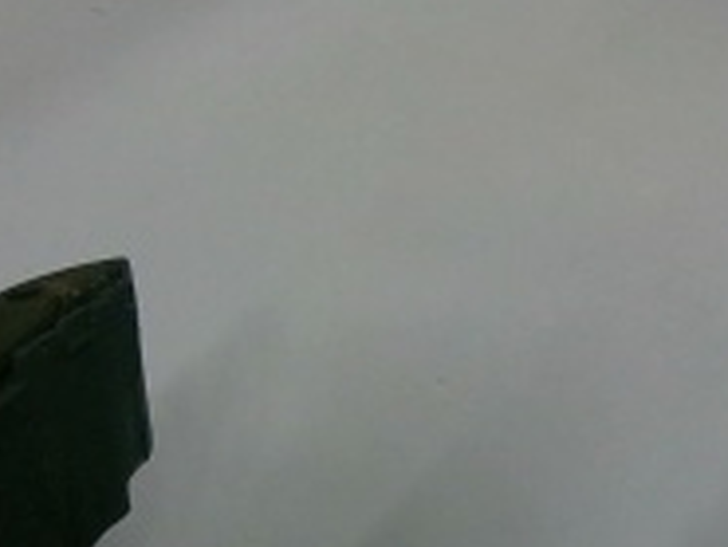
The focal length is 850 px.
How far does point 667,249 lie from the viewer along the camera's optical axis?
0.15 m

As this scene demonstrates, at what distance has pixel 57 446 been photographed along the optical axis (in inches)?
3.06

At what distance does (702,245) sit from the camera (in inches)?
6.02

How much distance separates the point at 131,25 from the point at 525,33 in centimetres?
9.2

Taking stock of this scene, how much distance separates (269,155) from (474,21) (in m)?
0.06

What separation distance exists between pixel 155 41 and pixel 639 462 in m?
0.14

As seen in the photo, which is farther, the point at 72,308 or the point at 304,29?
the point at 304,29

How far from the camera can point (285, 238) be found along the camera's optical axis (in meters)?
0.16

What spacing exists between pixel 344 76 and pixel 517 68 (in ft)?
0.13

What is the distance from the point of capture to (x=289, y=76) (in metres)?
0.19

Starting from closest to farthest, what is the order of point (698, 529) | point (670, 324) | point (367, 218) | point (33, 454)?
point (33, 454) → point (698, 529) → point (670, 324) → point (367, 218)

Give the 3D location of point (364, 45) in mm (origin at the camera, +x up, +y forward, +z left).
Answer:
(53, 198, -1)

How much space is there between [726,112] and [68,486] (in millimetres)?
152

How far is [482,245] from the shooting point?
157 millimetres

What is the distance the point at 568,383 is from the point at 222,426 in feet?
0.18

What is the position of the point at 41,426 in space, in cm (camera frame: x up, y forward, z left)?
(-1.3, 7.6, 2.7)

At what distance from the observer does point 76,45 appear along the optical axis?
204 millimetres

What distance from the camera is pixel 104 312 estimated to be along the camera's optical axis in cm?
8.5

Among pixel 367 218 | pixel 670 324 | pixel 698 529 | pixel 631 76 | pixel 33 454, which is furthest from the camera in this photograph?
pixel 631 76

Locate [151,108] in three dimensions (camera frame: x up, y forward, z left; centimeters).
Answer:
(3.5, 18.8, 4.4)

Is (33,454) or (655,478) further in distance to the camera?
(655,478)

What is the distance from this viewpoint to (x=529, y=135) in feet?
0.57
